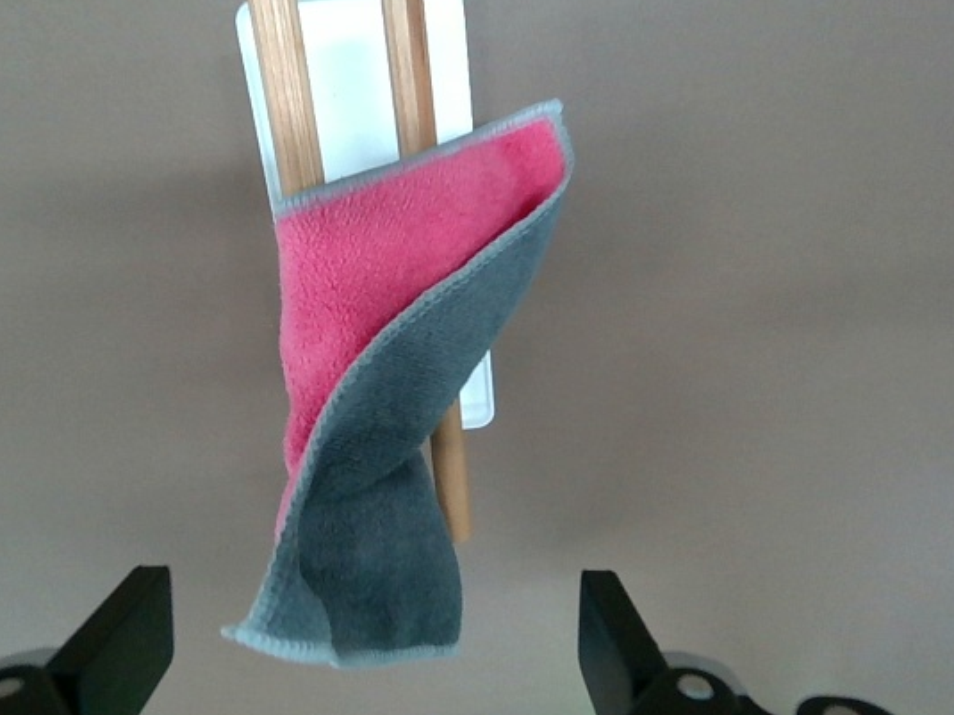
fingertips to the white tray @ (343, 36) along approach axis (centimeters) = 18
TCP lateral offset to the white tray (centimeters; use signs: + is right) = -3
vertical aim offset for the white tray, gripper frame (centimeters; positive means up) = +18
